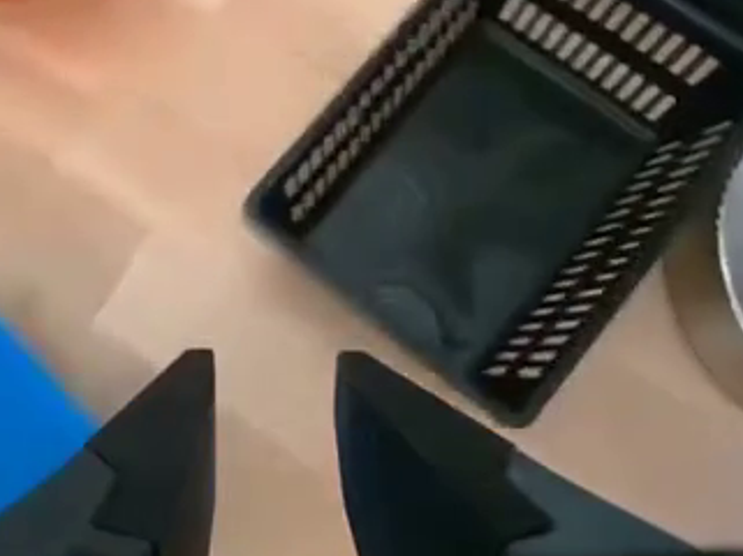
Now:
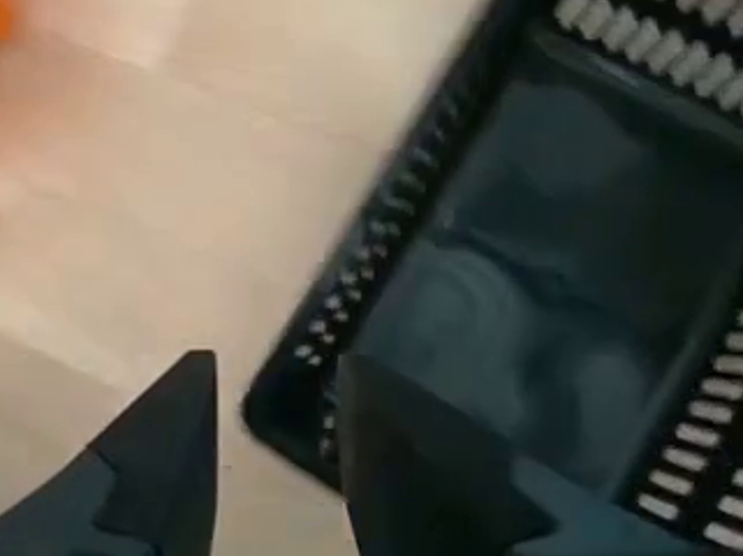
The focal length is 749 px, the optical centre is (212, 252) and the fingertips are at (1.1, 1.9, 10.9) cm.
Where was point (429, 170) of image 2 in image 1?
[390, 100]
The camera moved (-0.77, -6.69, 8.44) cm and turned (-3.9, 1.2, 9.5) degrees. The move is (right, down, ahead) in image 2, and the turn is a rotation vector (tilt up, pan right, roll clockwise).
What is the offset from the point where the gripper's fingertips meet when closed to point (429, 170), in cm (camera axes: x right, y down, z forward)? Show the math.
Match in image 1: (390, 100)
Lens distortion: small
Without the rotation = (390, 100) rotated by (3.9, -1.2, -9.5) degrees = (344, 21)
Disparity in y = 21 - 170 = -149 px
Pixels from centre = 21 - 252 = -231 px
Depth = (focal length * move down - pixels from centre * move ahead) / disparity = (749 * (-6.69) - (-231) * 8.44) / (-149) = (-5010.81 - (-1949.64)) / (-149) = -3061.17 / (-149) = 20.5 cm
Right of the camera = (x - centre x) * depth / focal length = (429 - 212) * 20.5 / 749 = 5.9 cm
Down from the camera = (y - centre y) * depth / focal length = (170 - 252) * 20.5 / 749 = -2.2 cm
From the fingertips = (right, down, depth) - fingertips = (5.9, -2.2, 20.5) - (1.1, 1.9, 10.9) = (4.8, -4.1, 9.6) cm
Would the fingertips close on that exact spot? no
